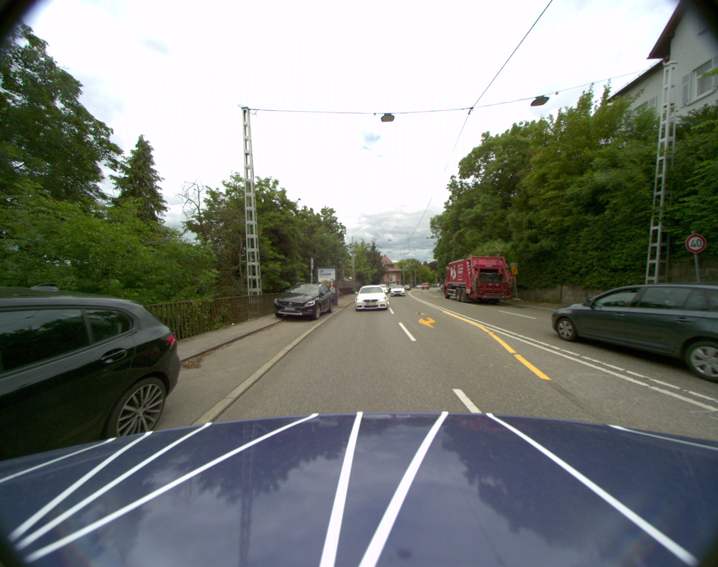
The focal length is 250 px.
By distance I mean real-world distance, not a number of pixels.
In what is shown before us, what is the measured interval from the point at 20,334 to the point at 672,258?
16.1 metres

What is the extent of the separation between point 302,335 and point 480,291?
41.4ft

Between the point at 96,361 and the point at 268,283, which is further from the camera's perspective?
the point at 268,283

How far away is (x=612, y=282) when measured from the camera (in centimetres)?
1170

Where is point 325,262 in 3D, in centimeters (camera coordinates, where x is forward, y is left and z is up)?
(2366, 323, 219)

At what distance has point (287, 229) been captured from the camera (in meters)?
17.4

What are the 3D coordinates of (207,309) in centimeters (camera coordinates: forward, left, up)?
(748, 455, -68)

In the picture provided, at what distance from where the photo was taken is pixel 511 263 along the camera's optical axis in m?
17.0

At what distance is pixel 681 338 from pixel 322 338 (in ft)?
23.9

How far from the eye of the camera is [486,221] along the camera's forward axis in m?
29.0

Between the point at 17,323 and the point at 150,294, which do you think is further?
the point at 150,294

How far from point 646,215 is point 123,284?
61.5ft

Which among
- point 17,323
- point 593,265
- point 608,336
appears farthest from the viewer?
point 593,265

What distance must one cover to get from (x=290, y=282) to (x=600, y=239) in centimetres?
1813

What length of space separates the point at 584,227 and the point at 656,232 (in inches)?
132

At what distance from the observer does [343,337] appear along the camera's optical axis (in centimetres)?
774

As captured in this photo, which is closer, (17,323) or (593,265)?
(17,323)

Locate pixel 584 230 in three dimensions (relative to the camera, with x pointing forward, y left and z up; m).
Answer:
(12.79, -11.37, 2.83)

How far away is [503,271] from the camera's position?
57.6ft

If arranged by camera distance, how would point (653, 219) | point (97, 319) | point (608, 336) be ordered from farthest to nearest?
1. point (653, 219)
2. point (608, 336)
3. point (97, 319)

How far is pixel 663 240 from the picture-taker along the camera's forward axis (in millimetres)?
9756

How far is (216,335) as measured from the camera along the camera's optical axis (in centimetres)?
749

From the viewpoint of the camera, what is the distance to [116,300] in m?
6.50
